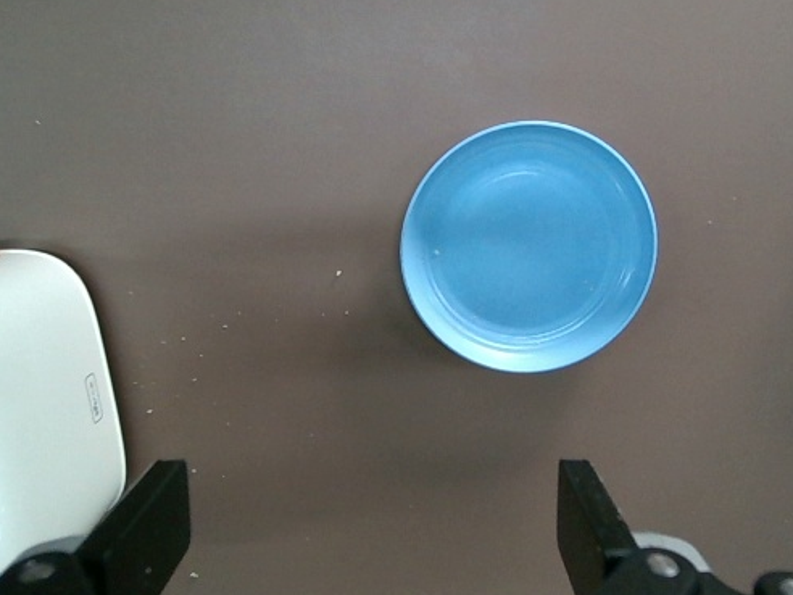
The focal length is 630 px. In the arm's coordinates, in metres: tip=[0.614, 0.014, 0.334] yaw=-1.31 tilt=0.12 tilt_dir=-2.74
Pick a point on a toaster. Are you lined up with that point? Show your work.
Toaster: pixel (8, 391)
Spot straight below the gripper: (394, 225)
Offset right in the image: about -0.236 m
Offset up in the image: about -0.073 m
Image right, in the arm's axes = (cos(yaw), sin(yaw)) = (cos(-1.31), sin(-1.31)) = (0.258, -0.966)
Image up, in the arm's axes = (-sin(yaw), cos(yaw)) = (0.966, 0.258)
Move = offset right * image right + offset up * image up = -0.236 * (0.258, -0.966) + (-0.073) * (0.966, 0.258) = (-0.131, 0.209) m
Goal = tip + move = (0.614, 0.014) + (-0.131, 0.209) = (0.483, 0.223) m
Length of the move = sqrt((-0.131)^2 + 0.209^2) = 0.247 m
Lined up (within 0.02 m)? 0.247 >= 0.02, so no
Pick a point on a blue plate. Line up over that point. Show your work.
Blue plate: pixel (529, 245)
Spot straight below the gripper: (394, 225)
Offset right in the image: about 0.108 m
Offset up in the image: about -0.018 m
Image right, in the arm's axes = (cos(yaw), sin(yaw)) = (cos(-1.31), sin(-1.31)) = (0.258, -0.966)
Image up, in the arm's axes = (-sin(yaw), cos(yaw)) = (0.966, 0.258)
Move = offset right * image right + offset up * image up = 0.108 * (0.258, -0.966) + (-0.018) * (0.966, 0.258) = (0.010, -0.109) m
Goal = tip + move = (0.614, 0.014) + (0.010, -0.109) = (0.624, -0.095) m
Length of the move = sqrt(0.010^2 + (-0.109)^2) = 0.109 m
Already lined up (within 0.02 m)? 0.109 >= 0.02, so no
